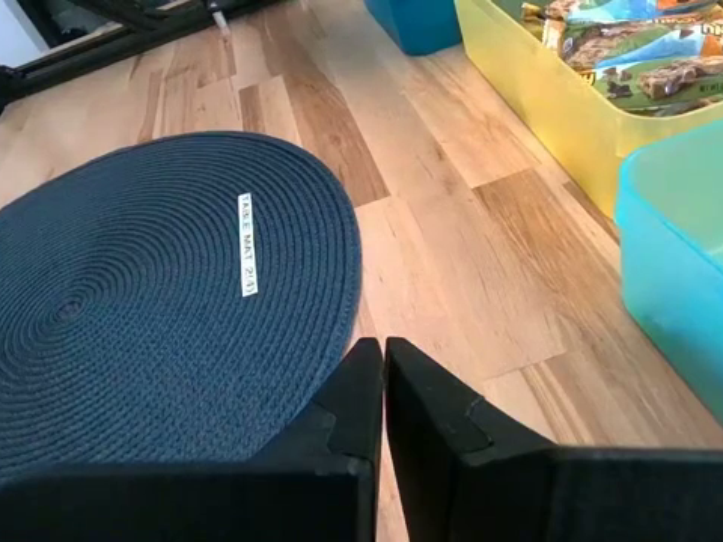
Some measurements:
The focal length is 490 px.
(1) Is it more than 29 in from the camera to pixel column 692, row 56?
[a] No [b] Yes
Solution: a
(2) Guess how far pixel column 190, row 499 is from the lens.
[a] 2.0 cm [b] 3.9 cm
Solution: b
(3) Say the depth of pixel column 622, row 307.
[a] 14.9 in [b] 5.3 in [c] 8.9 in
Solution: c
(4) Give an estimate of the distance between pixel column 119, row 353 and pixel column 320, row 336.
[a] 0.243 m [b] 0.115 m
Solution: b
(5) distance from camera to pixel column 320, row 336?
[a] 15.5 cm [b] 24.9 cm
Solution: b
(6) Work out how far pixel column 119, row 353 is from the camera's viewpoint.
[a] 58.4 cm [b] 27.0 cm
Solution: b
